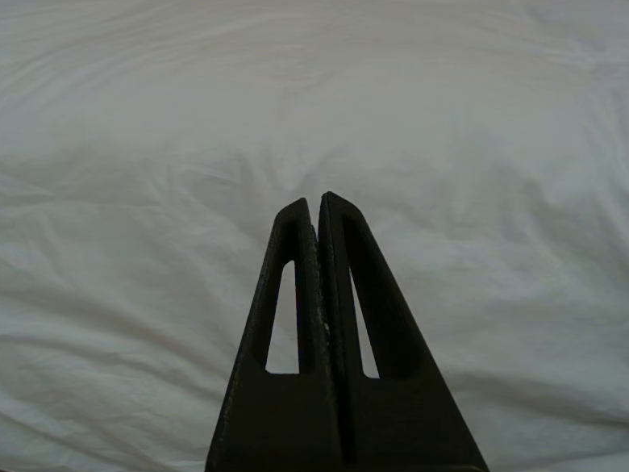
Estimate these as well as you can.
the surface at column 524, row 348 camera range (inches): 18.3
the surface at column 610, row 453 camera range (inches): 19.4
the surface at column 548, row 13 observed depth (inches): 31.6
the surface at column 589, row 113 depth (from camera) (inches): 19.9
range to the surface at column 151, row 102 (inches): 20.1
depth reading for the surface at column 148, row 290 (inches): 19.1
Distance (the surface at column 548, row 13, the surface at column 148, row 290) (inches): 27.8
